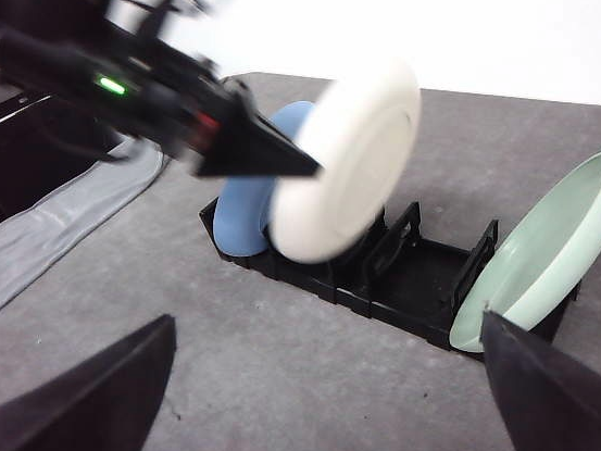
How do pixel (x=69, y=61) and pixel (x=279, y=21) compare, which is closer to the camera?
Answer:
Pixel (x=69, y=61).
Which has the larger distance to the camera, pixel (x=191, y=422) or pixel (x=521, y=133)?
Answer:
Pixel (x=521, y=133).
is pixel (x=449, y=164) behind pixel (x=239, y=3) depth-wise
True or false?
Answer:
False.
